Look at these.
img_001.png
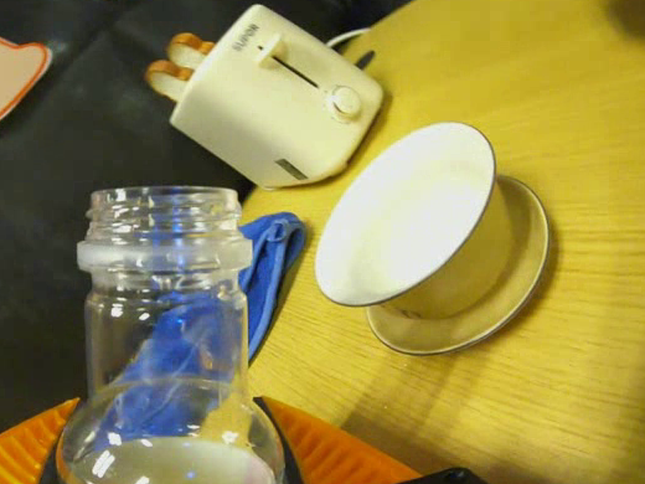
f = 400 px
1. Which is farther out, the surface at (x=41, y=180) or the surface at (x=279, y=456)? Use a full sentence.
Between the surface at (x=41, y=180) and the surface at (x=279, y=456), the object deeper in the scene is the surface at (x=41, y=180).
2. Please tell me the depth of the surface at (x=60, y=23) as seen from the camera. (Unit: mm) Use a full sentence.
In camera coordinates, the surface at (x=60, y=23) has a depth of 339 mm.
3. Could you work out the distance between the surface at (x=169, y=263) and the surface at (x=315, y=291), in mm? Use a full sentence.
The segment joining the surface at (x=169, y=263) and the surface at (x=315, y=291) has a length of 196 mm.
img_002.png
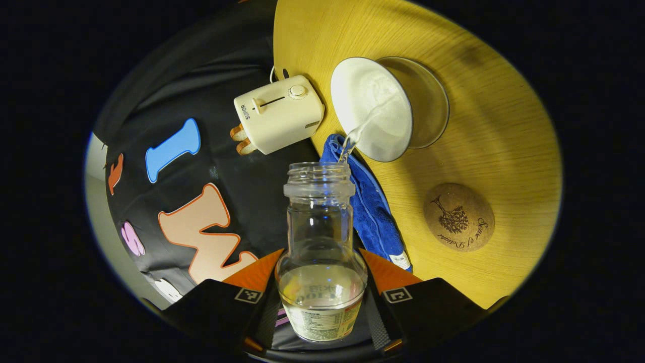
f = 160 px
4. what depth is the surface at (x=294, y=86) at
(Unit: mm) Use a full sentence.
The camera is separated from the surface at (x=294, y=86) by 219 mm.
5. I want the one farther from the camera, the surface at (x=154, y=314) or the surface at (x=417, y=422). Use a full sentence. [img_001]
Comparing how far the surface at (x=154, y=314) and the surface at (x=417, y=422) are from the camera, the farther is the surface at (x=417, y=422).
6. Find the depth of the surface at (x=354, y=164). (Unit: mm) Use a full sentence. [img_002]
The camera sees the surface at (x=354, y=164) at a depth of 272 mm.
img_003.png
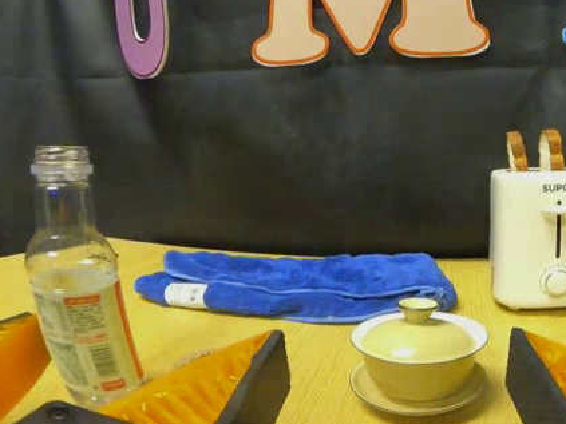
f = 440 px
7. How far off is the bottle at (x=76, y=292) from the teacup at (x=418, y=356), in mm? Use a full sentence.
The direct distance between the teacup at (x=418, y=356) and the bottle at (x=76, y=292) works out to 212 mm.
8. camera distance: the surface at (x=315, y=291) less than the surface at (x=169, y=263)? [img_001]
No.
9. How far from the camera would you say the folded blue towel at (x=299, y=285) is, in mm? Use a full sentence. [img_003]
Measured from the camera, the folded blue towel at (x=299, y=285) is 518 mm away.
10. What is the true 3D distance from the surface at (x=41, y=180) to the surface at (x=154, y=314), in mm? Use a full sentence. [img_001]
Measured in 3D, the distance from the surface at (x=41, y=180) to the surface at (x=154, y=314) is 384 mm.
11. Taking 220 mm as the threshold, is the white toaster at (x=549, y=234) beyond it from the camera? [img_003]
Yes.
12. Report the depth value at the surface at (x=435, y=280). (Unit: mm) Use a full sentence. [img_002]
The surface at (x=435, y=280) appears at a camera distance of 60 mm.
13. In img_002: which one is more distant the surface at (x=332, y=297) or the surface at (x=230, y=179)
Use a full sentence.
As for the surface at (x=332, y=297) and the surface at (x=230, y=179), the farther away is the surface at (x=230, y=179).
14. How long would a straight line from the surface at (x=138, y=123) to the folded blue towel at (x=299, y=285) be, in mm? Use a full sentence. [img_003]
The segment joining the surface at (x=138, y=123) and the folded blue towel at (x=299, y=285) has a length of 488 mm.
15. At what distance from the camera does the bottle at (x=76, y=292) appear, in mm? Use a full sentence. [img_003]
Measured from the camera, the bottle at (x=76, y=292) is 237 mm away.
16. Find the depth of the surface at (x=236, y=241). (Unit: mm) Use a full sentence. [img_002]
The distance between the camera and the surface at (x=236, y=241) comes out to 369 mm.
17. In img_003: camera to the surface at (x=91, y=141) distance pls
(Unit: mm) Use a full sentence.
From the look of it, the surface at (x=91, y=141) is 831 mm from the camera.
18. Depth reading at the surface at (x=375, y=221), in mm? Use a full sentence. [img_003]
The camera is separated from the surface at (x=375, y=221) by 699 mm.
